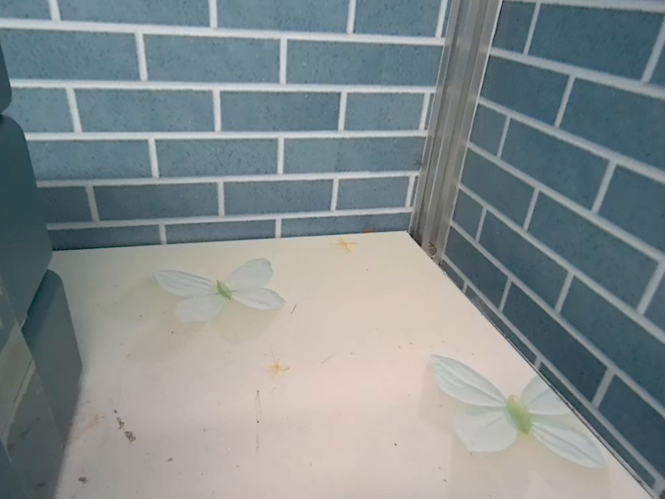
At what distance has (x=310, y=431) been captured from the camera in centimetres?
26.7

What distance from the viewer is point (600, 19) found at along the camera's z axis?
0.36 metres

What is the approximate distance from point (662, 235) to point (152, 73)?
16.11 inches

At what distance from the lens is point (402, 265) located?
46.3 cm

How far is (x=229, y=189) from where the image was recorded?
48.5 centimetres

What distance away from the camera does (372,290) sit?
41.5 cm

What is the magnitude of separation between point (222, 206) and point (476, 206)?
26.7cm

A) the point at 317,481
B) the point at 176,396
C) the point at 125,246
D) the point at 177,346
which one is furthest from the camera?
the point at 125,246

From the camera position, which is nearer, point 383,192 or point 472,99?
point 472,99

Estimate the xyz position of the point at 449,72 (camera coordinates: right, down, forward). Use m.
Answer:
(0.113, -0.159, 0.484)

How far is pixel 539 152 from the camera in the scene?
1.361 feet

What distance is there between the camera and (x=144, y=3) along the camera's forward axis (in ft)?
1.27

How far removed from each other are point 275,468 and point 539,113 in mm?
344

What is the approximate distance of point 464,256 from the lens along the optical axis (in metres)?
0.52

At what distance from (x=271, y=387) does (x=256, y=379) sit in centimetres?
1.2

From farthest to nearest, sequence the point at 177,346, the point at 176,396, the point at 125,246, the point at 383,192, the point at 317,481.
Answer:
1. the point at 383,192
2. the point at 125,246
3. the point at 177,346
4. the point at 176,396
5. the point at 317,481

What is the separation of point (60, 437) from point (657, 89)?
1.345 ft

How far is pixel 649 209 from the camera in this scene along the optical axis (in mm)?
325

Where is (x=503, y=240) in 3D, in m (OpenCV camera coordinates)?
(0.163, -0.005, 0.460)

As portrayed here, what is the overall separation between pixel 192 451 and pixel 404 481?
0.12 metres

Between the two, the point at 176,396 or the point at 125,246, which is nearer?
the point at 176,396

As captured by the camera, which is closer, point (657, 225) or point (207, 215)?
point (657, 225)

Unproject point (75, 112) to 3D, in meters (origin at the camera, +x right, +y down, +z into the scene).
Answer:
(-0.231, -0.112, 0.405)
